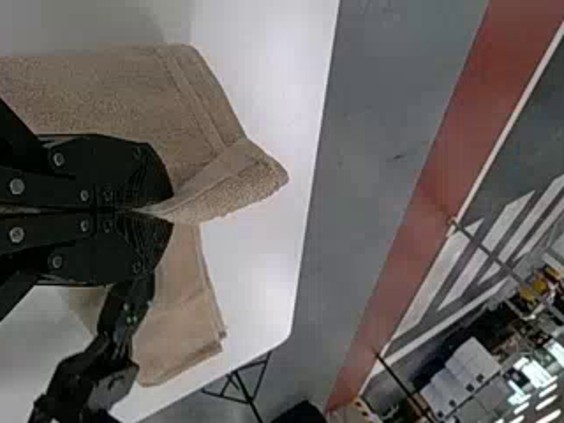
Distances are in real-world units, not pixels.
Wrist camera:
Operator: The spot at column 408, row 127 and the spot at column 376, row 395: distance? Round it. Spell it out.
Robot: Six hundred ninety-three centimetres
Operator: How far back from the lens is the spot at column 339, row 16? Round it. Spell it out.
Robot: One hundred thirty-eight centimetres
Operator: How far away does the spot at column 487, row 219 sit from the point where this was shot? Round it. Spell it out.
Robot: Four hundred three centimetres
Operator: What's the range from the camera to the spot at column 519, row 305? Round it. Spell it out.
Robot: Eight hundred one centimetres
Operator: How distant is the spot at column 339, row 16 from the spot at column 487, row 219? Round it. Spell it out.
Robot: Three hundred forty-four centimetres
